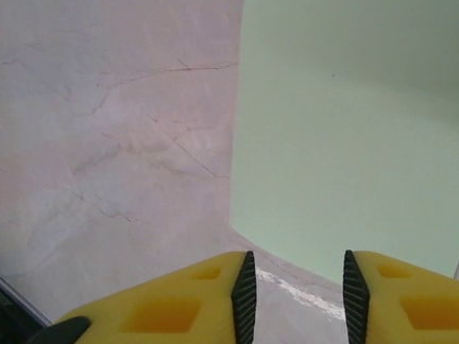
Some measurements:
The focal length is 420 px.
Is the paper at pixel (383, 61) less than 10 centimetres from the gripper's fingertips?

yes

